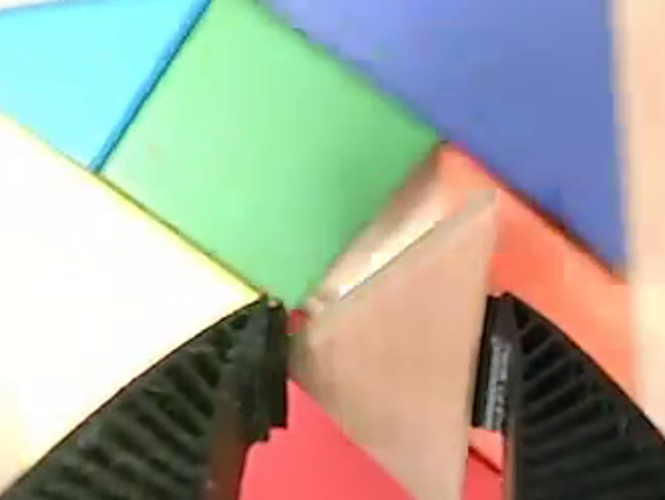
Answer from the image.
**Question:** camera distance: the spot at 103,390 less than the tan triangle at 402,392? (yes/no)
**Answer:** no

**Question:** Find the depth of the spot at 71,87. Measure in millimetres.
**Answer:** 141mm

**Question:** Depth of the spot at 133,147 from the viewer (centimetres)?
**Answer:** 14.4cm

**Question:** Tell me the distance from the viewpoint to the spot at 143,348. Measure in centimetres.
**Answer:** 15.9cm

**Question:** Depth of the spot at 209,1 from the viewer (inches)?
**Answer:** 5.2in

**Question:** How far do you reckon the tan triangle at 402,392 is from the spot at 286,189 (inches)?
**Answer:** 1.4in

